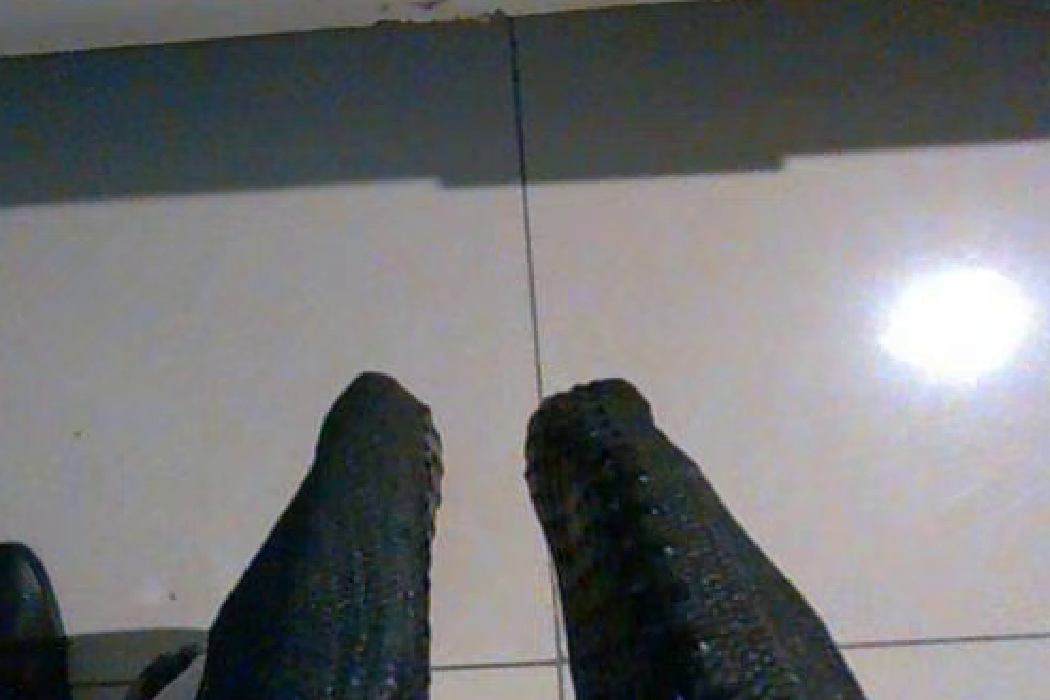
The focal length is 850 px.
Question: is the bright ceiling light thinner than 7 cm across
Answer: nope

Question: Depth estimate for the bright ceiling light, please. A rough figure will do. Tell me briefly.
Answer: Roughly 67 cm.

